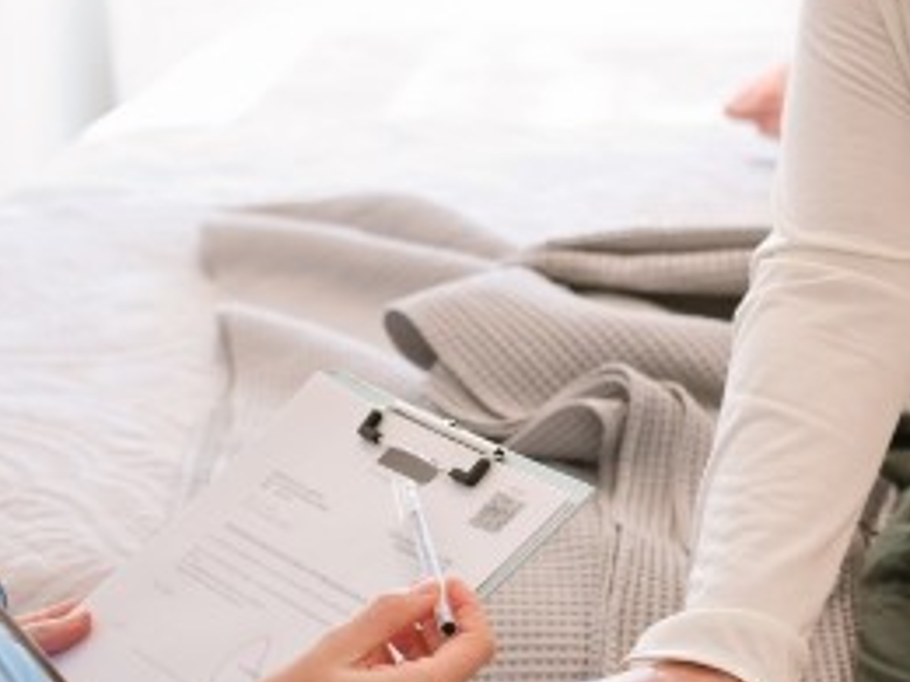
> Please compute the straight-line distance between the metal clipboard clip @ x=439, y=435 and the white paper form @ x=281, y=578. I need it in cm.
16 centimetres
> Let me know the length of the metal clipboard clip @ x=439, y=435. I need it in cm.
11 centimetres
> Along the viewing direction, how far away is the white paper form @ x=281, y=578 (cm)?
240 centimetres
